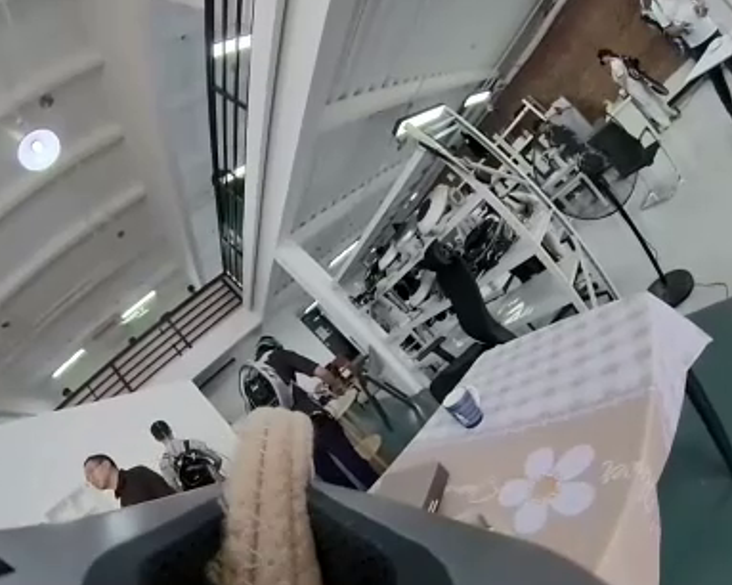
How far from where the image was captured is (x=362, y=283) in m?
3.025

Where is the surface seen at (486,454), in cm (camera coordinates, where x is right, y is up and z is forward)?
(28.6, -34.2, 59.5)

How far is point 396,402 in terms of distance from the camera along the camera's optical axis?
3502 mm

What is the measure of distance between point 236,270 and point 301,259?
2372mm

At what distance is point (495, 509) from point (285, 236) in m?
3.165

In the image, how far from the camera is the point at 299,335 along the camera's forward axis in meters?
6.314

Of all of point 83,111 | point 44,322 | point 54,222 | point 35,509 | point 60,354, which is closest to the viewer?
point 35,509

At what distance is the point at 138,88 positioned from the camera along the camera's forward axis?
2.780 meters

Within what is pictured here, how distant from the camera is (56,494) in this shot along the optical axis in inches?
60.68

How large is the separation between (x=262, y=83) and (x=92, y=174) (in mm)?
4577

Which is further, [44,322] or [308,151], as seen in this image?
[44,322]

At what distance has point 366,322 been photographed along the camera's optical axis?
10.629ft

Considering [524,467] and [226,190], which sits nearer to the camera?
[524,467]

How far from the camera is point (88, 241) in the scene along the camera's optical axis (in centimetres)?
421.5

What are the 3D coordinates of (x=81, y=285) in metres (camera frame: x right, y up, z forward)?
(-6.239, 0.425, 4.525)

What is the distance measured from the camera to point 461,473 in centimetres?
59.0

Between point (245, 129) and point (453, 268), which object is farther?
point (245, 129)

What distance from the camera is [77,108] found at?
2.733m

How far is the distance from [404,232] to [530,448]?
2.042 meters

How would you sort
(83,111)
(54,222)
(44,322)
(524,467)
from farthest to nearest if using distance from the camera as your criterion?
(44,322)
(54,222)
(83,111)
(524,467)

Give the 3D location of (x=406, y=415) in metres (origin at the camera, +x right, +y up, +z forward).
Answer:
(0.467, -1.274, 2.960)

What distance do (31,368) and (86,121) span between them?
6217mm

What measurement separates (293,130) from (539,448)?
7.471ft
